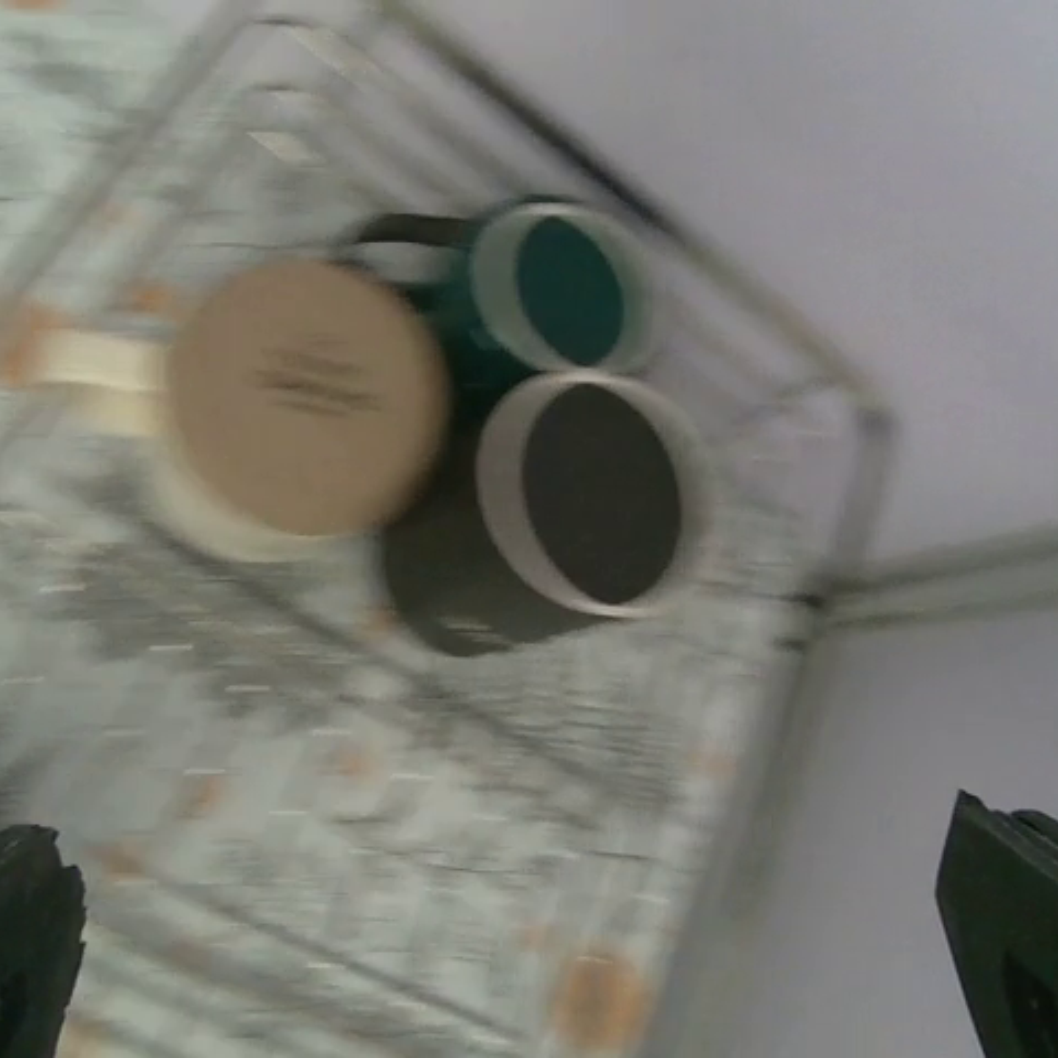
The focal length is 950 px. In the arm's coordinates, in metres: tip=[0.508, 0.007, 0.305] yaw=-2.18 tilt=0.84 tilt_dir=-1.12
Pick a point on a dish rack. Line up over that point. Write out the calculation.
Dish rack: at (419, 849)
Where the gripper would land: (161, 811)
Error right in the picture: about 0.104 m
Error up in the picture: about -0.016 m
Picture right, in the arm's axes = (cos(yaw), sin(yaw)) = (cos(-2.18), sin(-2.18)) = (-0.572, -0.820)
Picture up, in the arm's axes = (-sin(yaw), cos(yaw)) = (0.820, -0.572)
Move = error right * picture right + error up * picture up = 0.104 * (-0.572, -0.820) + (-0.016) * (0.820, -0.572) = (-0.073, -0.076) m
Goal = tip + move = (0.508, 0.007) + (-0.073, -0.076) = (0.435, -0.069) m
Distance to move = sqrt((-0.073)^2 + (-0.076)^2) = 0.105 m
Lined up before the move (within 0.02 m)? 0.105 >= 0.02, so no
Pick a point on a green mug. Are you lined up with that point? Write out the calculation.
Green mug: at (536, 307)
Where the gripper would land: (161, 811)
Error right in the picture: about 0.099 m
Error up in the picture: about 0.175 m
Picture right, in the arm's axes = (cos(yaw), sin(yaw)) = (cos(-2.18), sin(-2.18)) = (-0.572, -0.820)
Picture up, in the arm's axes = (-sin(yaw), cos(yaw)) = (0.820, -0.572)
Move = error right * picture right + error up * picture up = 0.099 * (-0.572, -0.820) + 0.175 * (0.820, -0.572) = (0.087, -0.181) m
Goal = tip + move = (0.508, 0.007) + (0.087, -0.181) = (0.595, -0.174) m
Distance to move = sqrt(0.087^2 + (-0.181)^2) = 0.201 m
Lined up (within 0.02 m)? 0.201 >= 0.02, so no
